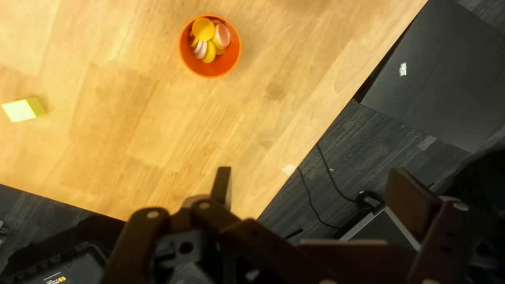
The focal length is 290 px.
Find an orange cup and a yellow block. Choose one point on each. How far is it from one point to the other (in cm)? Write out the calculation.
Orange cup: pixel (214, 69), depth ≈ 39.5 cm
Yellow block: pixel (23, 109), depth ≈ 41.7 cm
Gap across the image ≈ 28.2 cm
Depth gap = 41.7 − 39.5 = 2.2 cm
Distance = √(gap across the image² + depth gap²) = √(28.2² + 2.2²) = 28.3 cm
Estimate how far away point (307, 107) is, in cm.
51.8
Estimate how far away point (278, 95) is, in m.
0.497
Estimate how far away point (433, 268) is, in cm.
7.5
